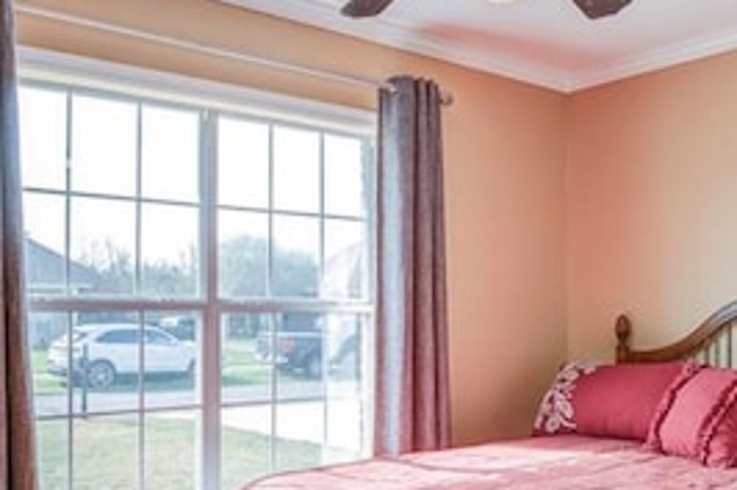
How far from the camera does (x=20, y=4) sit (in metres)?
2.93

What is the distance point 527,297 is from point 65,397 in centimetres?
225

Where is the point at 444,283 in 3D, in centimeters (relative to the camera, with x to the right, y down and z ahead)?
(35, 18, 370)

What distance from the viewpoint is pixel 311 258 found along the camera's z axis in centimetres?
364

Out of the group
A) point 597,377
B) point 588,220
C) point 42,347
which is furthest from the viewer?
point 588,220

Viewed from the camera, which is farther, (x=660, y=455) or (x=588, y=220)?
(x=588, y=220)

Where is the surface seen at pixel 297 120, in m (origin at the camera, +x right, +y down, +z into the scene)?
(-0.27, -0.50, 3.54)

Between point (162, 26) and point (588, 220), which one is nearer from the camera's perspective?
point (162, 26)

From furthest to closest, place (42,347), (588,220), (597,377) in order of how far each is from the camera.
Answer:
1. (588,220)
2. (597,377)
3. (42,347)

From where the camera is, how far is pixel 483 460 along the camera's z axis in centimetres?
295

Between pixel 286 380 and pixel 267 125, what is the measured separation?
1.05 metres

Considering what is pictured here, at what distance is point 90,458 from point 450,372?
159cm

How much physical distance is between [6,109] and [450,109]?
197 centimetres

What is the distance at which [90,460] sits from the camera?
120 inches

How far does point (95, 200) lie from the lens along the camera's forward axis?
3124 millimetres

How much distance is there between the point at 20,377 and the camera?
8.83ft

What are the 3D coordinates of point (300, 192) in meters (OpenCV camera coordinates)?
(-0.27, -0.21, 3.63)

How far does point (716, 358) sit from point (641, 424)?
0.64 m

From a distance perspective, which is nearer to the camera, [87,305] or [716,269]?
[87,305]

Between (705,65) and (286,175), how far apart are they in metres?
1.99

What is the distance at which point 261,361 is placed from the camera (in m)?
3.46

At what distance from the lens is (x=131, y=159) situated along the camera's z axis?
320 cm

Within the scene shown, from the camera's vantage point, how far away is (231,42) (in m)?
3.38
